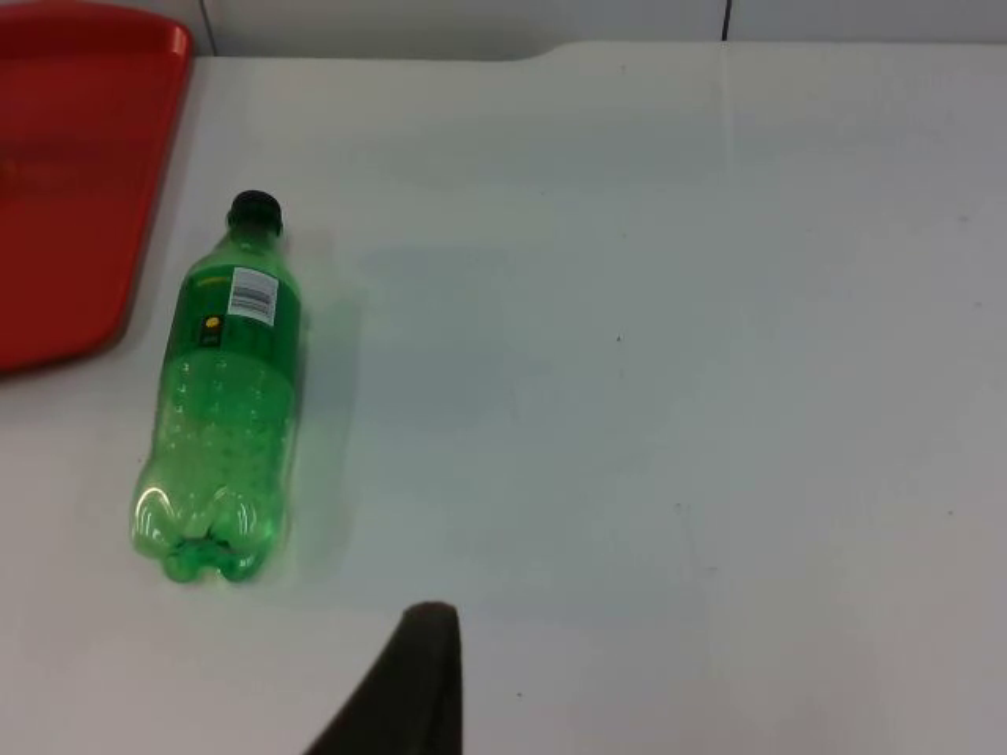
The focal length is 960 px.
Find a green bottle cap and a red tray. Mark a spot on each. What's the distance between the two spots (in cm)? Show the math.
Green bottle cap: pixel (257, 208), depth ≈ 56.1 cm
Red tray: pixel (92, 74), depth ≈ 72.4 cm
Gap across the image ≈ 21.1 cm
Depth gap = 72.4 - 56.1 = 16.3 cm
Distance = sqrt(gap across the image^2 + depth gap^2) = sqrt(21.1^2 + 16.3^2) = 26.7 cm
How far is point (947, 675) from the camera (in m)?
0.403
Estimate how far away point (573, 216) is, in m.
0.603
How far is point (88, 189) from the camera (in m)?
0.634
